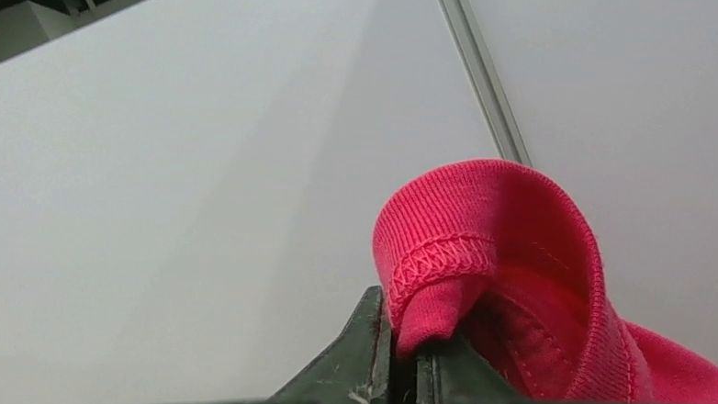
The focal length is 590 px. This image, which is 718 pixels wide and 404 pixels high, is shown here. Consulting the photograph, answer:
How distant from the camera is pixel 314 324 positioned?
32.72 inches

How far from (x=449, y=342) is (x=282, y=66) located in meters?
0.703

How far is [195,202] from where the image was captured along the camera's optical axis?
79.1cm

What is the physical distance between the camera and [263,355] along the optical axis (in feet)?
2.725

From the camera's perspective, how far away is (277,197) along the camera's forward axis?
79.9 cm

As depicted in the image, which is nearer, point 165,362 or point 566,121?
point 566,121

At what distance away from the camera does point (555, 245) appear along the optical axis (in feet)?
0.425

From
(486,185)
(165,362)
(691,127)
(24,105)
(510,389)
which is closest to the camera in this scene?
(510,389)

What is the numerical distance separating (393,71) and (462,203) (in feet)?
2.247

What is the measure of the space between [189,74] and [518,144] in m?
0.419

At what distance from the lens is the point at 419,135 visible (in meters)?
0.797

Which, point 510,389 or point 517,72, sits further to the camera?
point 517,72

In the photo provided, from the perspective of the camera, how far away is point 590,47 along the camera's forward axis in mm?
648

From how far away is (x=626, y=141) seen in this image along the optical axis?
66.1 cm

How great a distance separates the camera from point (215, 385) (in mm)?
830

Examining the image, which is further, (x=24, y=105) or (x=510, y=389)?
(x=24, y=105)

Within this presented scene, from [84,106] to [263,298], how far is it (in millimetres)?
326

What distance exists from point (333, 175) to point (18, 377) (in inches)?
19.36

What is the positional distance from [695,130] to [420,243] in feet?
2.172

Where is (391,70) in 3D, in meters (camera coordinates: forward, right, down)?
(0.780, 0.045, -0.170)

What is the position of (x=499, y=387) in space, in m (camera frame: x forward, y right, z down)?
(0.082, 0.020, 0.027)

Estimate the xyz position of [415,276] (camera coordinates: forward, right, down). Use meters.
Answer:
(0.109, 0.011, 0.014)

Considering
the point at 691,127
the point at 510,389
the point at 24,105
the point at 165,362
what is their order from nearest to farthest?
the point at 510,389, the point at 691,127, the point at 24,105, the point at 165,362
